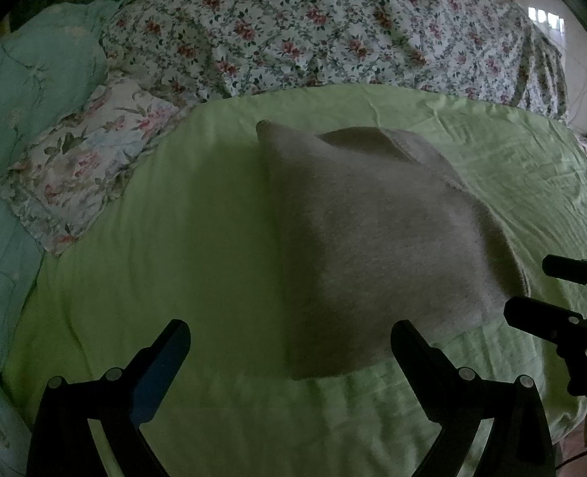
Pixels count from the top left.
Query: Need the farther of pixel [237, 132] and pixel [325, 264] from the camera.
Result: Looks like pixel [237, 132].
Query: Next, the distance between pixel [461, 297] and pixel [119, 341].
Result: Around 34.2 cm.
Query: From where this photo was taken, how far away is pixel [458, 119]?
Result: Roughly 40.7 cm.
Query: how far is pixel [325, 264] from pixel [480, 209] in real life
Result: 18.1 cm or so.
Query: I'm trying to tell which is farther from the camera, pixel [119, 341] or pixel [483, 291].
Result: Probably pixel [119, 341].
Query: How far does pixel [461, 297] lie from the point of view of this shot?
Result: Depth: 16.7 cm.
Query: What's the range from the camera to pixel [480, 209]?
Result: Estimated at 20.4 cm.
